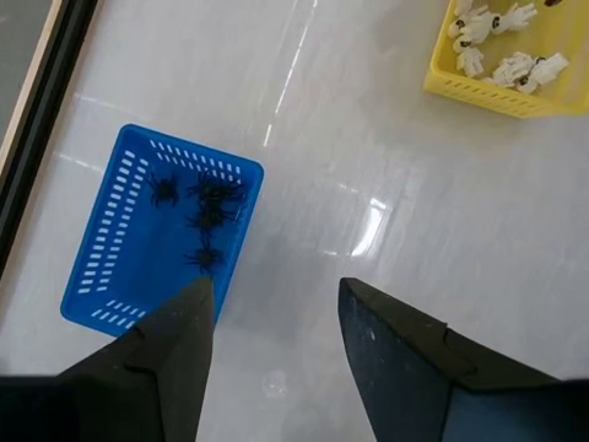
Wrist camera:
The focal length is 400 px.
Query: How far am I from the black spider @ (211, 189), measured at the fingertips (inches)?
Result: Roughly 9.3 inches
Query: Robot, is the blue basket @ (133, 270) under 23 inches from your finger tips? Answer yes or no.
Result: Yes
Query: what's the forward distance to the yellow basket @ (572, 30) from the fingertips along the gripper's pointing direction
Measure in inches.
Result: Roughly 9.9 inches
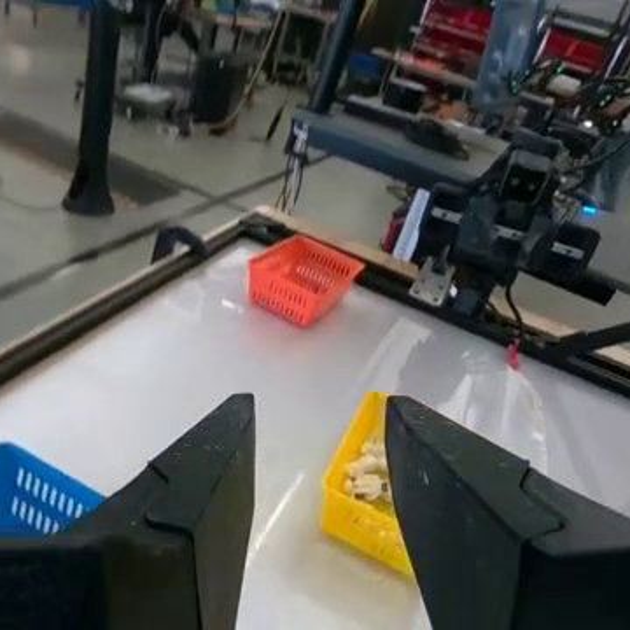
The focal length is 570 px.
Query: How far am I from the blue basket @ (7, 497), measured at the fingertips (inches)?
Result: Roughly 14.0 inches
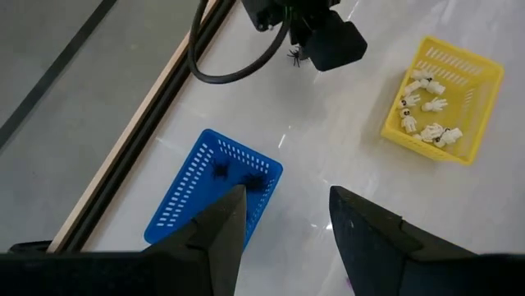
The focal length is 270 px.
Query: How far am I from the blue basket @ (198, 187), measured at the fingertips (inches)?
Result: Roughly 11.2 inches
